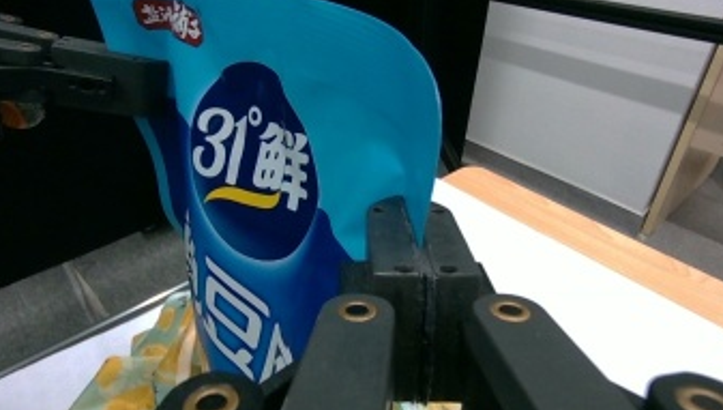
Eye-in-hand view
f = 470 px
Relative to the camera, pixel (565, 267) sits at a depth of forty-six centimetres.
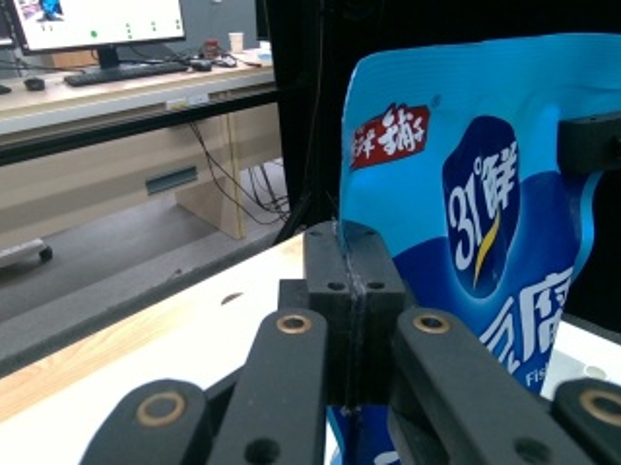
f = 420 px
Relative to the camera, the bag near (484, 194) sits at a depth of sixteen centimetres.
